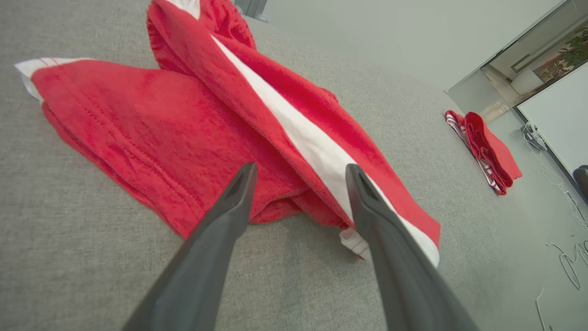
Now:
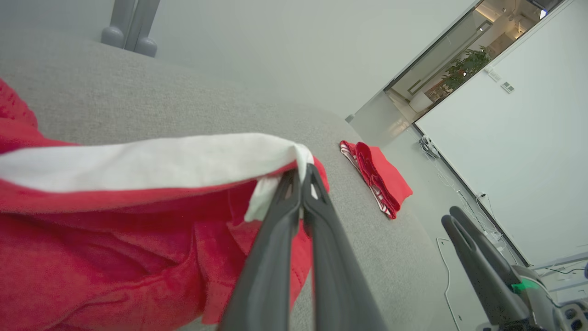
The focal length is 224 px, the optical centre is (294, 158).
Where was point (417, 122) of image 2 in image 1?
[520, 106]
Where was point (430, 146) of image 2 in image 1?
[535, 135]
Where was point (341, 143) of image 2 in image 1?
[447, 113]
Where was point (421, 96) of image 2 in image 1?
[527, 74]
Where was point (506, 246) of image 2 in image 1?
out of view
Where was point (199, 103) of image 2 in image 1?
[326, 66]
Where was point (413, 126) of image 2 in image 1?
[514, 110]
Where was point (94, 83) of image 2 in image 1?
[259, 45]
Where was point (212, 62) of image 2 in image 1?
[311, 35]
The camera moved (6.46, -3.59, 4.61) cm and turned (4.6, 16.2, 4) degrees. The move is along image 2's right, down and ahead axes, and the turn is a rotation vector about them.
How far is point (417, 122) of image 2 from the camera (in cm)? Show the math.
Same point in image 1: (520, 106)
Lens distortion: too large to triangulate
Depth by eye: about 367.8 cm
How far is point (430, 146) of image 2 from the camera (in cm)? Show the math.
Same point in image 1: (535, 135)
Lens distortion: too large to triangulate
Depth by eye: about 311.9 cm
